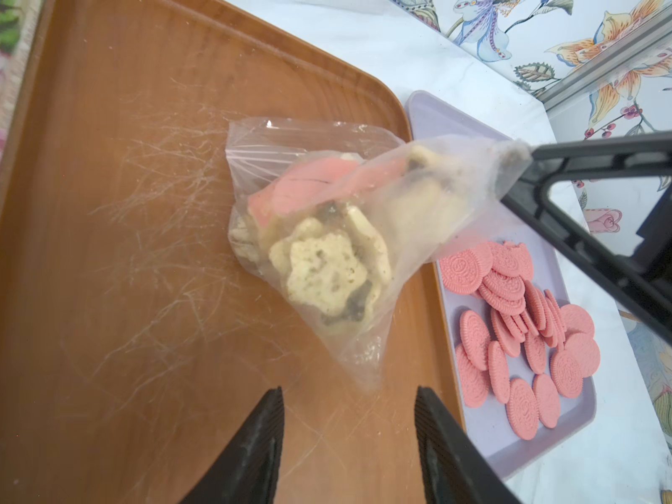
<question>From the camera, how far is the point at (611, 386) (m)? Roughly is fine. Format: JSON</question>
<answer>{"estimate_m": 0.34}</answer>
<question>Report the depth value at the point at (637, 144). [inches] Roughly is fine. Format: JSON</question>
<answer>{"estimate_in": 3}</answer>
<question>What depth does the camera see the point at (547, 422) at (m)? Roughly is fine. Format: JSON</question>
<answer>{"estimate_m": 0.24}</answer>
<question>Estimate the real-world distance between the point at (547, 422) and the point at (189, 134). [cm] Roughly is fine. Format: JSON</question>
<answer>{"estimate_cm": 34}</answer>
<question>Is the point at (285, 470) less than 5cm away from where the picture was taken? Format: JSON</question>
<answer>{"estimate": false}</answer>
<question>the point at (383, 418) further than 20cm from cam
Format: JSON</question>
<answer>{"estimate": false}</answer>
